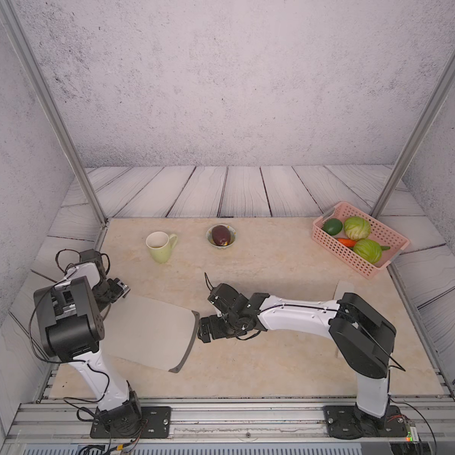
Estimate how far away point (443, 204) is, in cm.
88.5
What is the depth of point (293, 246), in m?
1.14
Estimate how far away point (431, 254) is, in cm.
93.7
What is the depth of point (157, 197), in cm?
119.2
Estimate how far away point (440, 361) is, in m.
0.89
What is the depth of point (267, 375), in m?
0.83
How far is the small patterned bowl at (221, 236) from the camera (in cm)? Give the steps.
Edges: (206, 236), (236, 236)
True span ≈ 11.6 cm
Span in pixels = 236 - 206 = 30 px
Focal length ≈ 290 px
Depth = focal length × true span / span in pixels = 290 × 11.6 / 30 = 112.1 cm
